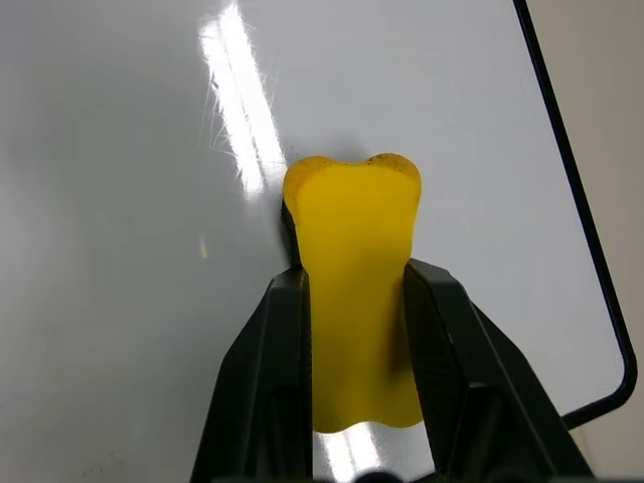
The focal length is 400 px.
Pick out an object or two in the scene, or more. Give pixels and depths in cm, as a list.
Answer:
- yellow eraser (358, 252): 9.4 cm

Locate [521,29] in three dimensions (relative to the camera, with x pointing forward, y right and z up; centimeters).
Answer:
(13.1, 6.8, 7.1)

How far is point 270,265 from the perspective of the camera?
0.11 metres

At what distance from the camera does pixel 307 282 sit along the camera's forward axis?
0.301 feet

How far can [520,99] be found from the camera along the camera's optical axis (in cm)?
12.9

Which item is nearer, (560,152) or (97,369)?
(97,369)

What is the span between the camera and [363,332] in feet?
0.31

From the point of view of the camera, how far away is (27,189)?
0.10 metres

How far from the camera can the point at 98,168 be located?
102mm

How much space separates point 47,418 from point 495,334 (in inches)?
4.17

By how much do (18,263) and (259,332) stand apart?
70 mm

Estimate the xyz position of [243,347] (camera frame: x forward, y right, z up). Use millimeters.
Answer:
(69, -13, -18)

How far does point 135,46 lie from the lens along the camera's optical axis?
10.5 centimetres

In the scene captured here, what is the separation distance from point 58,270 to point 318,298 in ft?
0.22

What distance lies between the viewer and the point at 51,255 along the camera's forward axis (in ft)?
0.33

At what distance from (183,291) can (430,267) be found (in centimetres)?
6.4

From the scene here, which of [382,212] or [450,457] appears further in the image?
[382,212]
